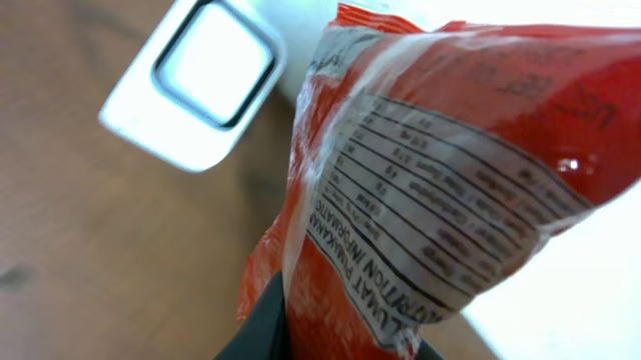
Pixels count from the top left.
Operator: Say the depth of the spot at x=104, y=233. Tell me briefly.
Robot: About 25.8 centimetres.
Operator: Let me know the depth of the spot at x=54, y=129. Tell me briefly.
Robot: 24.2 centimetres, roughly.
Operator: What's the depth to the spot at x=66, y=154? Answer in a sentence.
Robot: Its depth is about 24.6 centimetres.
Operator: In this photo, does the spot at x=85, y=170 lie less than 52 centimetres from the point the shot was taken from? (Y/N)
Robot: Y
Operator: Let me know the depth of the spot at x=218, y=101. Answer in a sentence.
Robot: The spot at x=218, y=101 sits about 24.8 centimetres away.
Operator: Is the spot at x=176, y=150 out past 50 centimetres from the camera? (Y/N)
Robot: N
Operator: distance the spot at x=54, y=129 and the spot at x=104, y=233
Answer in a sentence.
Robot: They're about 8.7 centimetres apart.
